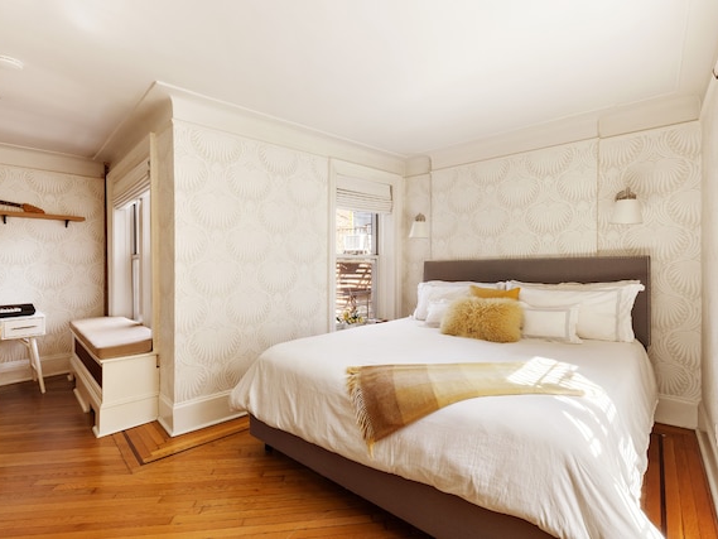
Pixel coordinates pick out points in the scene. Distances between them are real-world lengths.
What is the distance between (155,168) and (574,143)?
3.33 meters

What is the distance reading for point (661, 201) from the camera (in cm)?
277

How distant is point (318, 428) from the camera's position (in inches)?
75.4

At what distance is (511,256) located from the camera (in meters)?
3.51

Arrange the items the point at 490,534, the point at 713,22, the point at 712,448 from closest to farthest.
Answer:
the point at 490,534, the point at 713,22, the point at 712,448

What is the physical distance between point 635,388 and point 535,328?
0.77 metres

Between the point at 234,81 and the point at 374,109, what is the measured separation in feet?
3.35

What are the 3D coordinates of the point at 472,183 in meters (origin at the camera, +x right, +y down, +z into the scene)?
(1.12, -0.85, 3.79)

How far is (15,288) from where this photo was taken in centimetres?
394

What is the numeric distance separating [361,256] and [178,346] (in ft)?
7.04

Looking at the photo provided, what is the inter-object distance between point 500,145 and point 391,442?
2.95m

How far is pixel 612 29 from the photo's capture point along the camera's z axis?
1898mm

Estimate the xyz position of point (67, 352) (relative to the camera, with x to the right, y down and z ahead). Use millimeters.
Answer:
(-3159, 902, 4254)

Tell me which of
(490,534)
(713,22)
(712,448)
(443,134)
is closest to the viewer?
(490,534)

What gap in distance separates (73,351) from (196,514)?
3.03 metres

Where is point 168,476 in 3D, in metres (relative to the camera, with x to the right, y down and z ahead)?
(-1.08, 1.17, 2.21)

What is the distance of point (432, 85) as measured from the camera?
252 centimetres

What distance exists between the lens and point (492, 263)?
355cm

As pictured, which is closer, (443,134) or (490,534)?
(490,534)

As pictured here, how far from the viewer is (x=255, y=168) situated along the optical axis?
3.13m

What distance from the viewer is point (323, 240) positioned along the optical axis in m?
3.65

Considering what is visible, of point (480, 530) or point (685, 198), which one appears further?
point (685, 198)

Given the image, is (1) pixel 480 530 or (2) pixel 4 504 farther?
(2) pixel 4 504
